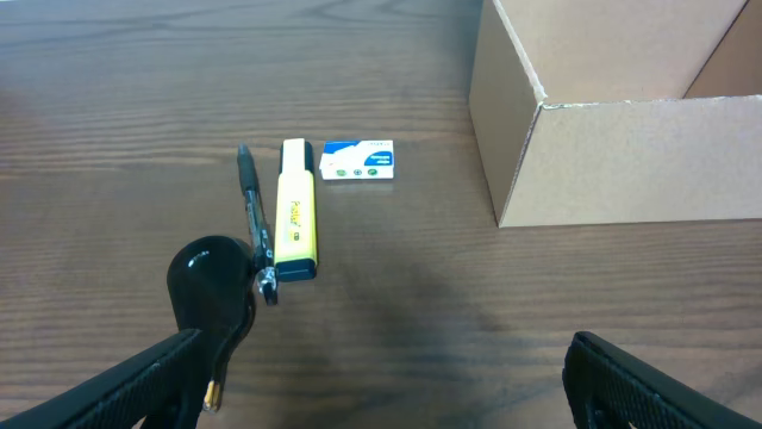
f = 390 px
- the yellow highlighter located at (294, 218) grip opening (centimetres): 2.5
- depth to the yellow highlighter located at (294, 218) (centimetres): 24.8
